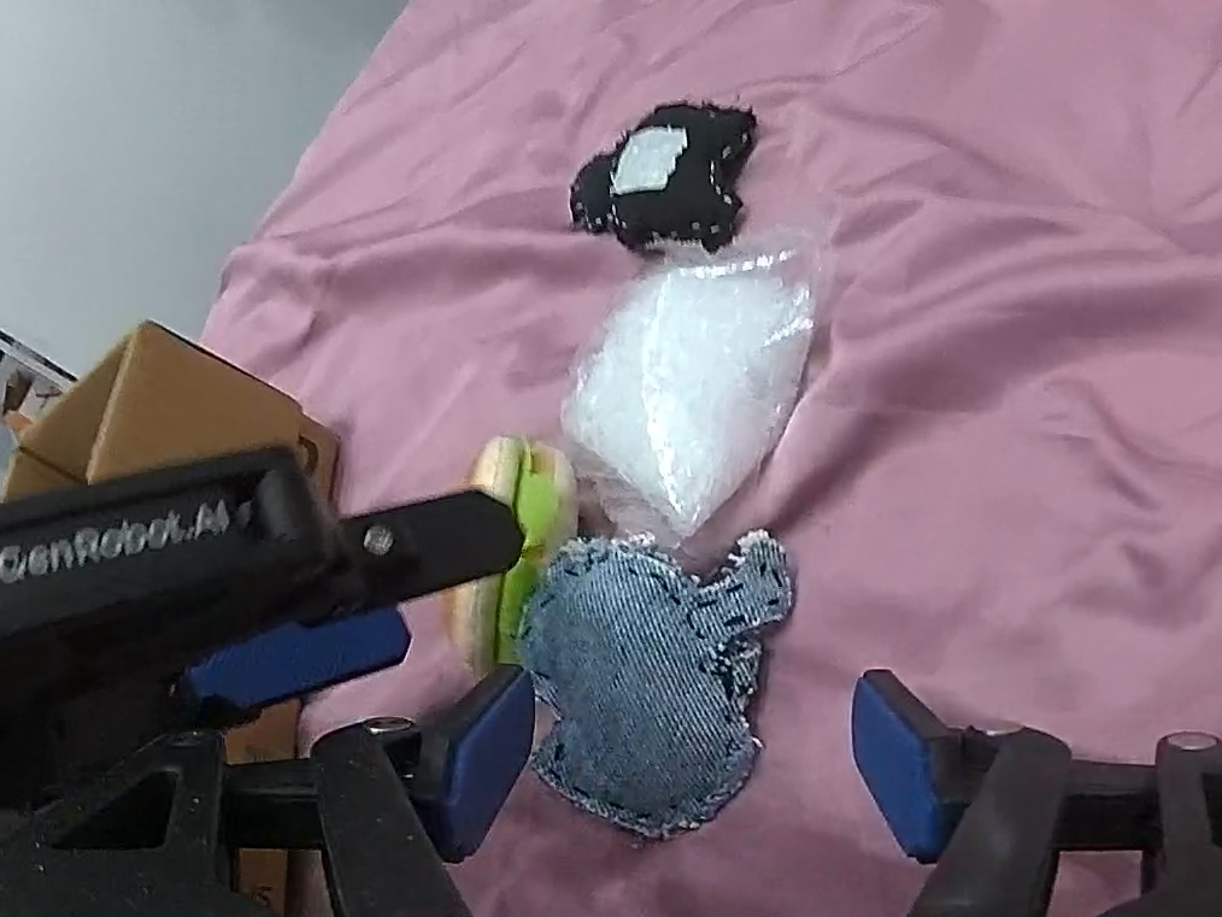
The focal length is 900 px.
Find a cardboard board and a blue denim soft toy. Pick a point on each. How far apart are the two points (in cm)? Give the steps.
Cardboard board: at (160, 400), depth ~ 26.7 cm
Blue denim soft toy: at (642, 656), depth ~ 18.4 cm
Difference in the image plane ~ 18.0 cm
Depth difference = 26.7 - 18.4 = 8.3 cm
Total distance = sqrt(difference in the image plane**2 + depth difference**2) = sqrt(18.0**2 + 8.3**2) = 19.8 cm
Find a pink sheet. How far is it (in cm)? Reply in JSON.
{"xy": [1218, 395], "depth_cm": 15.4}
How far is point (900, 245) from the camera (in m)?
0.205
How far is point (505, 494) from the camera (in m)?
0.209
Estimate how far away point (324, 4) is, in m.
1.335
